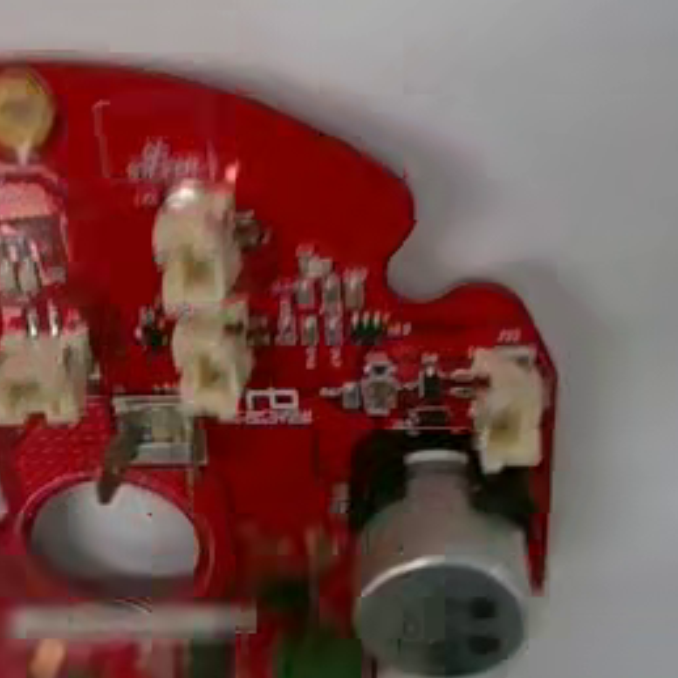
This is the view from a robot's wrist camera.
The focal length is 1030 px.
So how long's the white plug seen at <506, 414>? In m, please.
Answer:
Probably 0.010 m.
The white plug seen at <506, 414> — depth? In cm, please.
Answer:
9.5 cm.
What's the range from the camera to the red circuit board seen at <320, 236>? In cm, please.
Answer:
Estimated at 9.2 cm.
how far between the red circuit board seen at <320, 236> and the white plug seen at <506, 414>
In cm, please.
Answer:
Somewhere around 2.4 cm.
